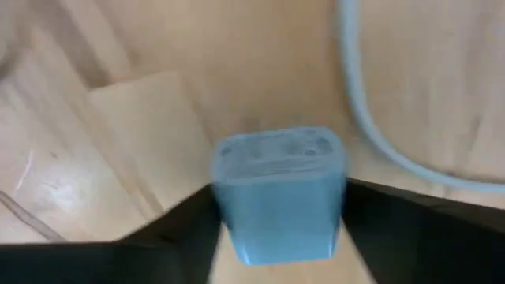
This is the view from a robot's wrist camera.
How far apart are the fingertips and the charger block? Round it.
3 cm.
